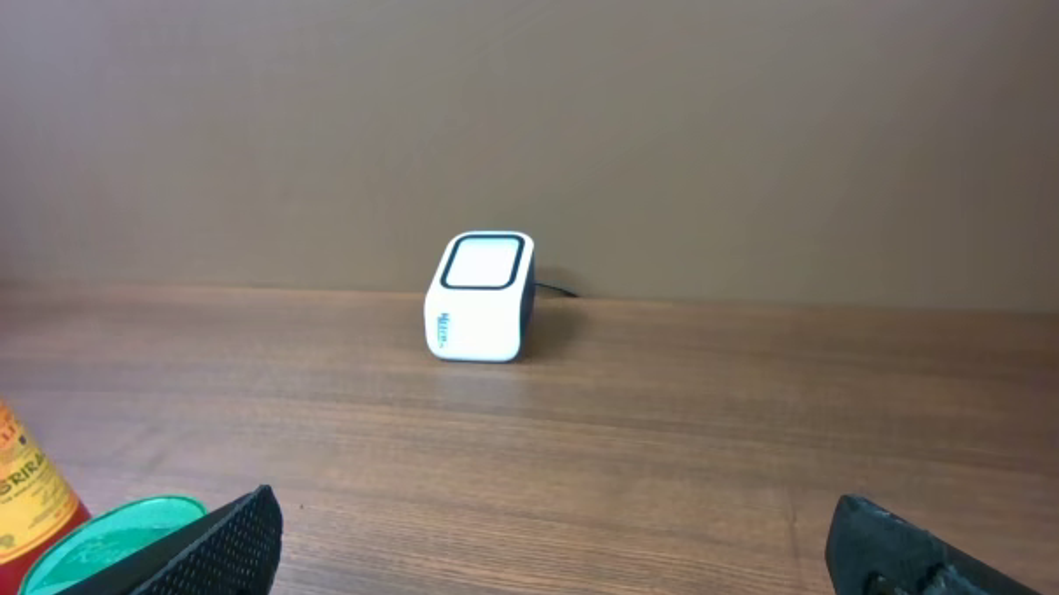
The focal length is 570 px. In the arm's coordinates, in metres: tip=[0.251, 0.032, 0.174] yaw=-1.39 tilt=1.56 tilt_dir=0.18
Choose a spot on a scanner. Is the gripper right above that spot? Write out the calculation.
Scanner: pixel (480, 300)
Going straight down, the gripper lands: below the picture
Offset right in the picture: about -0.073 m
Offset up in the picture: about 0.397 m
Picture right, in the arm's axes = (cos(yaw), sin(yaw)) = (cos(-1.39), sin(-1.39)) = (0.180, -0.984)
Picture up, in the arm's axes = (-sin(yaw), cos(yaw)) = (0.984, 0.180)
Move = offset right * picture right + offset up * picture up = -0.073 * (0.180, -0.984) + 0.397 * (0.984, 0.180) = (0.378, 0.143) m
New position = tip + move = (0.251, 0.032) + (0.378, 0.143) = (0.629, 0.175) m
Length of the move = sqrt(0.378^2 + 0.143^2) = 0.404 m
Lined up (within 0.02 m)? 0.404 >= 0.02, so no
